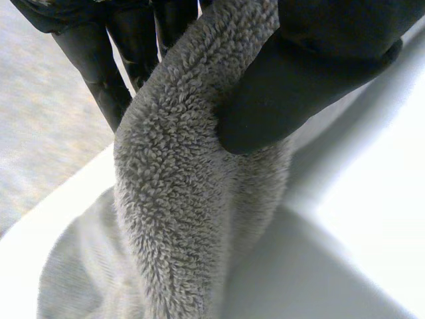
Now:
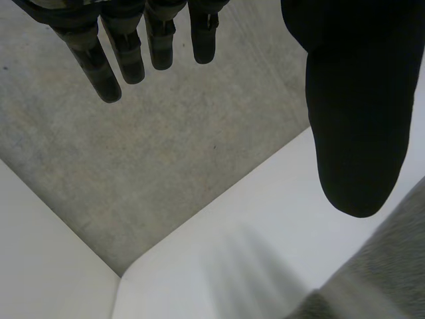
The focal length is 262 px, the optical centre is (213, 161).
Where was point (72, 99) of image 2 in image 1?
out of view
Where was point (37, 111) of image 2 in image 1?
out of view
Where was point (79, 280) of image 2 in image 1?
out of view
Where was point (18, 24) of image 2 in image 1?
out of view
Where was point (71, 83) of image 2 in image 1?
out of view
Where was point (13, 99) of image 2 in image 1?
out of view
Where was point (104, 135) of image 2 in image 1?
out of view
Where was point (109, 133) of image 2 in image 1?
out of view
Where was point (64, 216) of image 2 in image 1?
out of view
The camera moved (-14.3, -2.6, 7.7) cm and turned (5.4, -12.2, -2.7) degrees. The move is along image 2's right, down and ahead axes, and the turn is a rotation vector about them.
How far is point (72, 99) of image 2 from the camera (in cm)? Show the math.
In image 1: out of view, so can't triangulate
Estimated depth: about 52.5 cm
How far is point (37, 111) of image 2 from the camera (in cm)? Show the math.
In image 1: out of view, so can't triangulate
Estimated depth: about 51.7 cm
